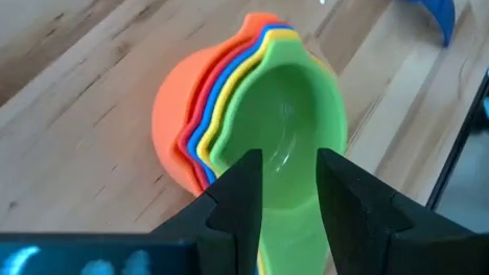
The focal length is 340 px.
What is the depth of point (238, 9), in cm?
20.0
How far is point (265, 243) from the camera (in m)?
0.138
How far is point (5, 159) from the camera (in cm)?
13.8
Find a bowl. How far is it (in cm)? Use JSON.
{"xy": [182, 109], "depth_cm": 12.8}
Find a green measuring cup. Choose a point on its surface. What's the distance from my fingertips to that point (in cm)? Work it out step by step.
Where the fingertips would meet: pixel (293, 165), depth: about 11.0 cm
Green measuring cup: pixel (284, 118), depth: about 16.4 cm
Forward = object depth - fingertip depth = 16.4 - 11.0 = 5.4 cm
Right of the fingertips: about 0.1 cm
Down from the fingertips: about -1.3 cm
Distance = sqrt(forward^2 + right^2 + down^2) = sqrt(5.4^2 + 0.1^2 + (-1.3)^2) = 5.6 cm
